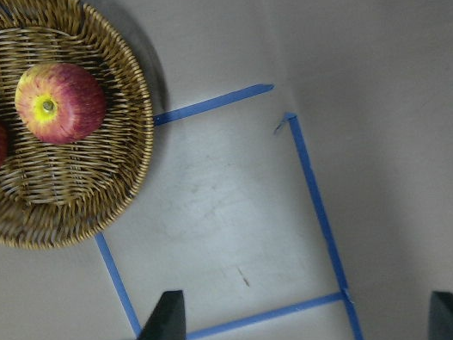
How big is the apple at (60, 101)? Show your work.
Real size ~ 7.4 cm
Edge pixels: (41, 63), (79, 140)
Size in the image = sqrt((79 - 41)**2 + (140 - 63)**2) = 86 px
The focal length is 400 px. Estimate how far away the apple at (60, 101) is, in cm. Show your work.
Distance from the camera = focal length * real size / size in the image = 400 * 7.4 / 86 = 34.4 cm
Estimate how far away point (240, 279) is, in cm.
44.8
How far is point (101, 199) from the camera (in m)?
0.416
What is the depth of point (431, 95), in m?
0.399
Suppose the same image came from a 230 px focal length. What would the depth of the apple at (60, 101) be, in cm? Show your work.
Distance from the camera = focal length * real size / size in the image = 230 * 7.4 / 86 = 19.8 cm
